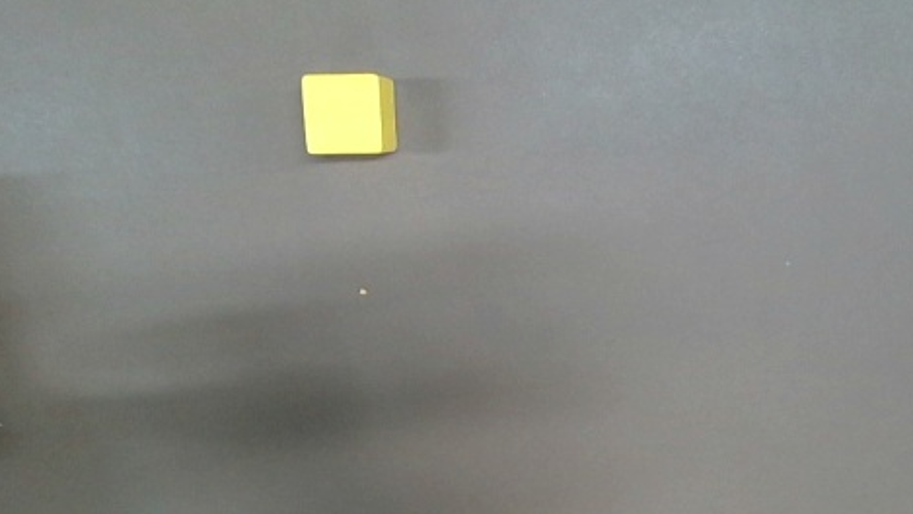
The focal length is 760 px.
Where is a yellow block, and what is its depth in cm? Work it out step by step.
Pixel: (347, 106)
Edge pixels: (305, 116), (394, 113)
Size in pixels = sqrt((394 - 305)**2 + (116 - 113)**2) = 89 px
Actual size ~ 5.6 cm
Distance from the camera = focal length * actual size / size in pixels = 760 * 5.6 / 89 = 47.8 cm
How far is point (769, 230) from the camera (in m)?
0.546
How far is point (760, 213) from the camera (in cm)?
54.3
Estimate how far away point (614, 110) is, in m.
0.526
